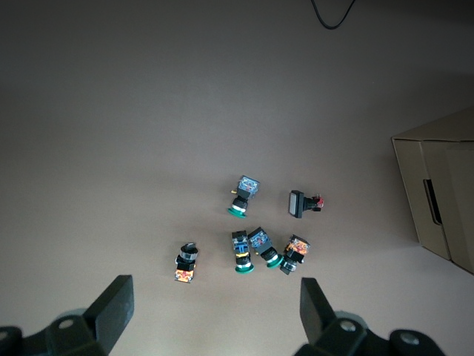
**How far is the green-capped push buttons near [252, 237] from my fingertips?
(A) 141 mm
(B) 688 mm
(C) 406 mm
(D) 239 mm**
C

